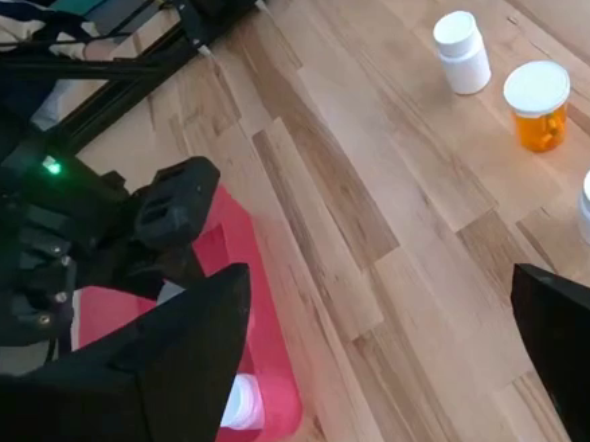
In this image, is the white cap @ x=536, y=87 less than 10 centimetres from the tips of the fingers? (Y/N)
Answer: N
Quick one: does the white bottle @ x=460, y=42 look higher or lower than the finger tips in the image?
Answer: In the image, the white bottle @ x=460, y=42 appears higher than the finger tips.
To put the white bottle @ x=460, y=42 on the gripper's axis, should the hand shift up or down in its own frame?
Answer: Move up.
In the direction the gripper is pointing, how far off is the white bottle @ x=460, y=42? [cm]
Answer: 29.0 centimetres in the pointing direction.
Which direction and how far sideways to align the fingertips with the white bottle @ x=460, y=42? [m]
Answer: 0.084 metres right.
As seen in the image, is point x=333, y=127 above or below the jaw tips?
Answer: In the image, point x=333, y=127 is above the jaw tips.
